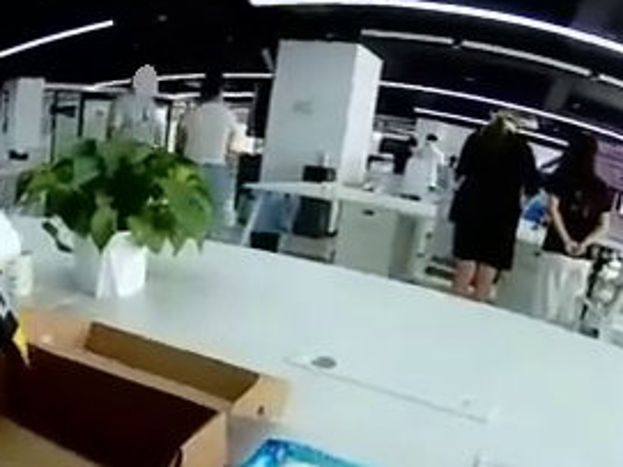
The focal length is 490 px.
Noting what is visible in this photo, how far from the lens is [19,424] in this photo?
1.404 feet

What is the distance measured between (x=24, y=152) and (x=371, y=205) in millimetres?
4921

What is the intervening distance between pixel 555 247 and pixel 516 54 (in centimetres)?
332.1

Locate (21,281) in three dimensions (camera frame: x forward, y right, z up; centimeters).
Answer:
(83.4, -56.4, -5.8)

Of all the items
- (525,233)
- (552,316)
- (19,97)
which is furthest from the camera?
(19,97)

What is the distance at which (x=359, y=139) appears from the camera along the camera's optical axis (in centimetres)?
609.3

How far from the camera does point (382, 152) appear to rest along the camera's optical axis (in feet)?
21.015

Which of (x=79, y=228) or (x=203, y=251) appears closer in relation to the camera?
(x=79, y=228)

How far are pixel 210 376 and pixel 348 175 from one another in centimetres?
552.6

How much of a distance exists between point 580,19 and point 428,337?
439.5 cm

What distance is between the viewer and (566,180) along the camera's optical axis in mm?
2664

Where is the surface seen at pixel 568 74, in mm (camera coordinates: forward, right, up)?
(5176, 3027, 2157)

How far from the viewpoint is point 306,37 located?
5865mm

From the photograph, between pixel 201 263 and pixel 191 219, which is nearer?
pixel 191 219

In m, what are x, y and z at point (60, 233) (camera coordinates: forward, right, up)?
(0.952, -0.531, 0.030)

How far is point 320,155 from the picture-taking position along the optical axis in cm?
590.3

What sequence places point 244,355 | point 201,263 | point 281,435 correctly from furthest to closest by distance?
1. point 201,263
2. point 244,355
3. point 281,435

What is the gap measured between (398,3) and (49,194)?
4.298 m

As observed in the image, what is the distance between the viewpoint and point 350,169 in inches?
235.61

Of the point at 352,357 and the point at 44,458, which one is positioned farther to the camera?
the point at 352,357

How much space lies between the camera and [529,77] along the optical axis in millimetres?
5773

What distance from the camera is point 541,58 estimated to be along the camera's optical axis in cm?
492.5

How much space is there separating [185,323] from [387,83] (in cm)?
623.8
